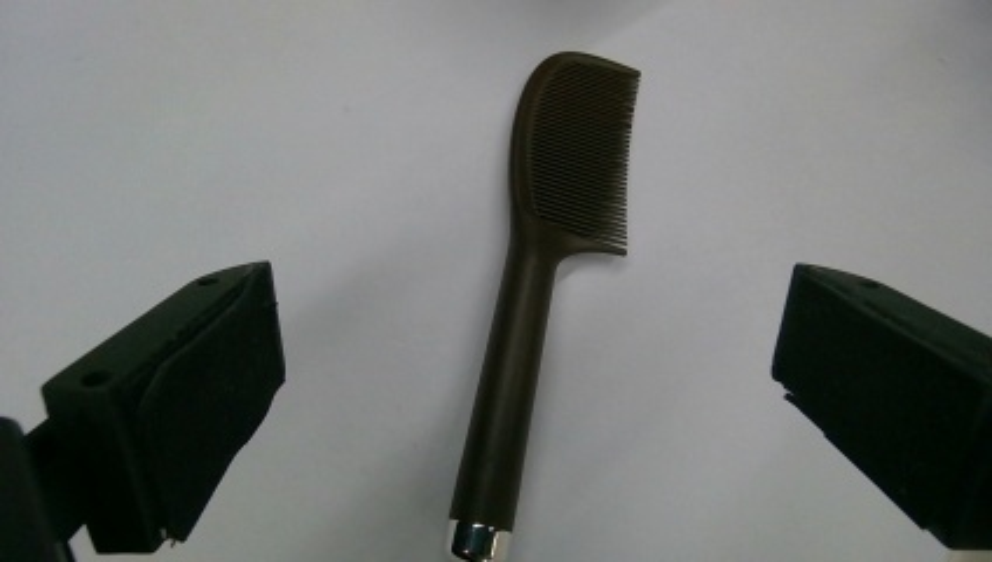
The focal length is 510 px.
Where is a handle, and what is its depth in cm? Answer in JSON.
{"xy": [487, 488], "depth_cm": 14.5}
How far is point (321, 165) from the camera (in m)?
0.205
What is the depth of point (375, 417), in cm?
16.8
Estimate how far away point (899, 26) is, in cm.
28.0
